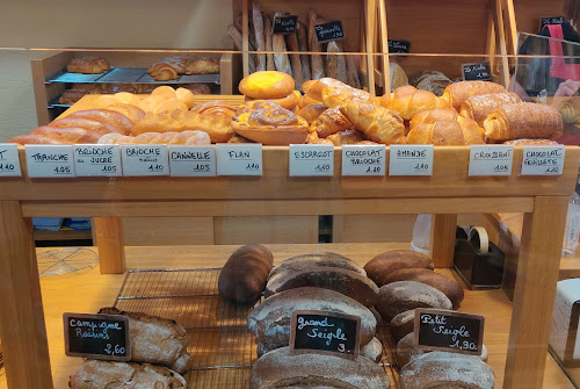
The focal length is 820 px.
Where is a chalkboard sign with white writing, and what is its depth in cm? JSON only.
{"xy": [449, 331], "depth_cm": 136.1}
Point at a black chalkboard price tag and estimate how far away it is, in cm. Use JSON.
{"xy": [325, 333], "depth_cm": 132.7}
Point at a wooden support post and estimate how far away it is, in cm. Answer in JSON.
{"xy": [110, 244], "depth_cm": 175.6}
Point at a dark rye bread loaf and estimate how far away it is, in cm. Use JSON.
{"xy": [304, 300], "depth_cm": 137.1}
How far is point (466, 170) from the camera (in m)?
1.222
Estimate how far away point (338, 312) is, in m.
1.334
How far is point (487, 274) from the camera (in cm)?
169.8
